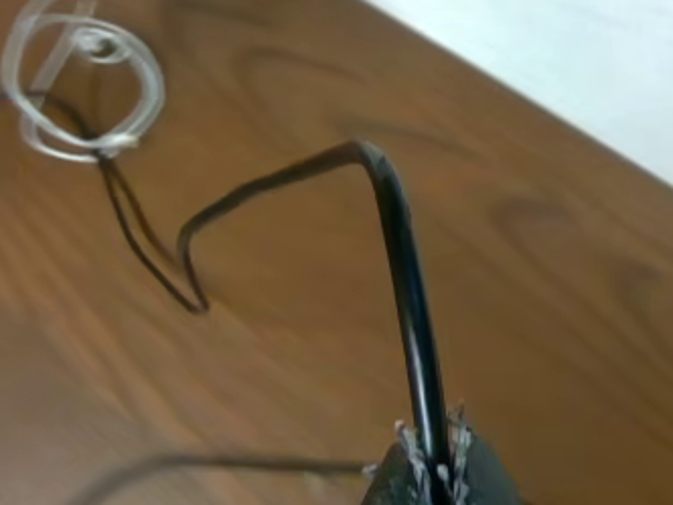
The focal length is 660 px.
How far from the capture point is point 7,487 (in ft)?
1.344

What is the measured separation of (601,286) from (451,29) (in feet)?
0.748

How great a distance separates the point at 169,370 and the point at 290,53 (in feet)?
0.867

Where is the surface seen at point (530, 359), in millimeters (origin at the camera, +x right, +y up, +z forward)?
(123, -68, 402)

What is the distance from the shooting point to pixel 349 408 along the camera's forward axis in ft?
1.325

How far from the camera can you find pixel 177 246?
469 mm

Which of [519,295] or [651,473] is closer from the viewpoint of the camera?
[651,473]

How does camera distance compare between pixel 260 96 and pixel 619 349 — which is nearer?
pixel 619 349

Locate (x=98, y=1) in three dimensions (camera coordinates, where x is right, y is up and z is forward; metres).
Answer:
(-0.195, 0.210, 0.584)

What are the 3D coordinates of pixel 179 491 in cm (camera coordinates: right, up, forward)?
(-9.0, -14.0, 39.5)

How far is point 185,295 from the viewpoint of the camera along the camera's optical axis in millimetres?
452

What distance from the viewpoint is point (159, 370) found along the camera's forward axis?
0.431m

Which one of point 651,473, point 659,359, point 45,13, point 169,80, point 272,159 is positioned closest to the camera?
point 651,473

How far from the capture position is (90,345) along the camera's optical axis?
44.4 centimetres

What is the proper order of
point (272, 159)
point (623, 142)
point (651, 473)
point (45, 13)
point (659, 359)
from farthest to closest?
point (45, 13) > point (272, 159) > point (623, 142) > point (659, 359) > point (651, 473)

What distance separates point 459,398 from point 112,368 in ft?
0.718

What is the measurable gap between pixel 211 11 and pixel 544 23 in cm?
28.1

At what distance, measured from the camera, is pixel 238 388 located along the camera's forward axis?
419mm

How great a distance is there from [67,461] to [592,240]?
0.360 m

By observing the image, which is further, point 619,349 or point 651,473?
point 619,349

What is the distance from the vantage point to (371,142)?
489 millimetres

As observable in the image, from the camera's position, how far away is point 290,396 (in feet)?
1.352

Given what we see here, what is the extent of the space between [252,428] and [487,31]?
0.318m
